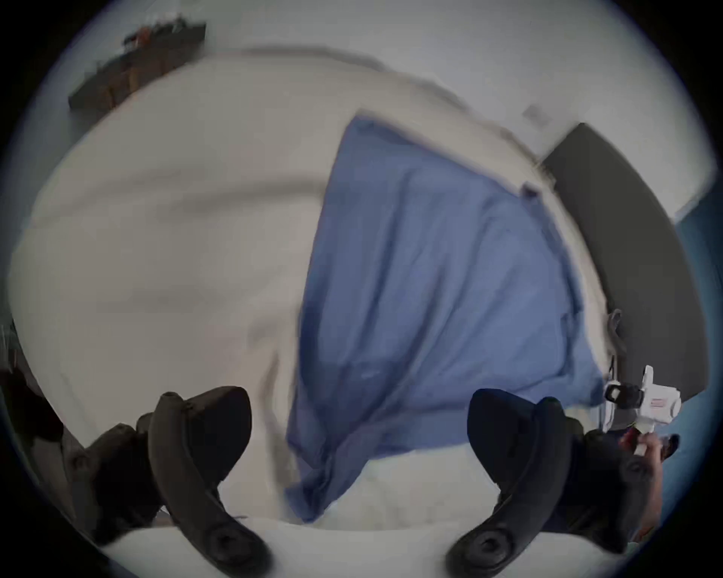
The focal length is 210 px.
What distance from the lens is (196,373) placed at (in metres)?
0.13

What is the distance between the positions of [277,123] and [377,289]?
12.64 inches

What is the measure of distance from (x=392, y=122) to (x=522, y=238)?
0.36 metres

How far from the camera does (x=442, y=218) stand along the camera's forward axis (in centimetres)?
26.8

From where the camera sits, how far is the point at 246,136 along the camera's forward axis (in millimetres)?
236

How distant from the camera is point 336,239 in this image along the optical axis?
20.9 centimetres

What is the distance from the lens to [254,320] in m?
0.16

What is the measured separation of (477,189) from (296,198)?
0.34 meters

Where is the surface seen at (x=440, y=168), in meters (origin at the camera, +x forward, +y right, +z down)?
(0.331, 0.142, -0.219)

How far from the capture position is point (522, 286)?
28.0 centimetres

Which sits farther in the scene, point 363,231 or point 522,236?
point 522,236

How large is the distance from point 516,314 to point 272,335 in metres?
0.31

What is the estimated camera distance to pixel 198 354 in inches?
5.37

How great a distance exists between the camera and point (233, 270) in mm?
165

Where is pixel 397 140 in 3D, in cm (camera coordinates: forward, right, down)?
(33.2, 6.6, -27.9)

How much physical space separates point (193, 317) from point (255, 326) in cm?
5.7

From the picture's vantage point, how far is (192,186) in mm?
181

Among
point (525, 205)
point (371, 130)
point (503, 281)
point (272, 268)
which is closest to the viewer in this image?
point (272, 268)

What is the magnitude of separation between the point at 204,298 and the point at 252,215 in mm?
95

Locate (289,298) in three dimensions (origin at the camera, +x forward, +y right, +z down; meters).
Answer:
(0.174, -0.061, 0.008)

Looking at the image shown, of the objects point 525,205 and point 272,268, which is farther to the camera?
point 525,205

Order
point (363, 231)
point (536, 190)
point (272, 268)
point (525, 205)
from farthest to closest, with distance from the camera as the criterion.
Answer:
point (536, 190) > point (525, 205) > point (363, 231) > point (272, 268)

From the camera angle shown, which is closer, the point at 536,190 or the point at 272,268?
the point at 272,268
